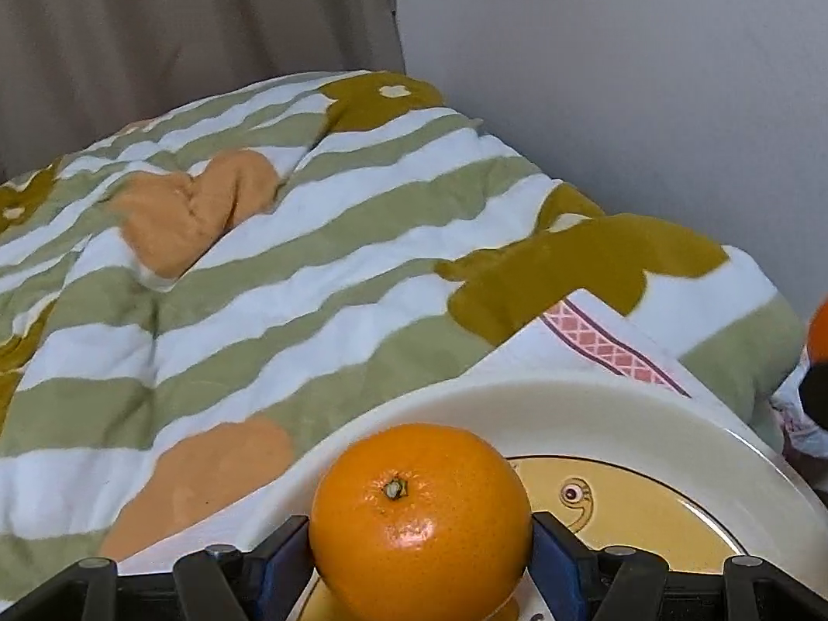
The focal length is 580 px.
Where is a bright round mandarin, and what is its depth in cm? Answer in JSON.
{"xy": [420, 528], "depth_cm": 12.6}
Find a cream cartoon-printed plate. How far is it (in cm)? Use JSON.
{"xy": [639, 418], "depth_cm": 18.9}
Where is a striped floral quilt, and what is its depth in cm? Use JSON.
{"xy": [174, 290], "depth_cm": 58.7}
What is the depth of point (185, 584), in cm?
9.1
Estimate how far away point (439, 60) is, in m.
0.969
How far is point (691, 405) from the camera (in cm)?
18.4
